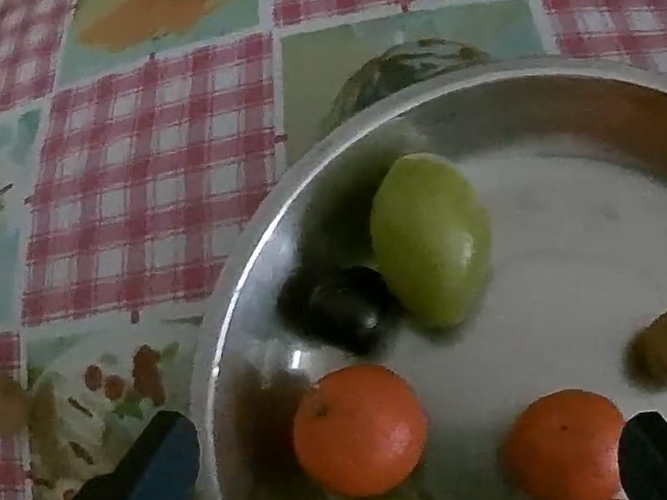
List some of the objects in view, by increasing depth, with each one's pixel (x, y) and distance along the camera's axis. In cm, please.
1. green oval fruit: [430, 229], 16.4 cm
2. black round fruit: [354, 309], 17.3 cm

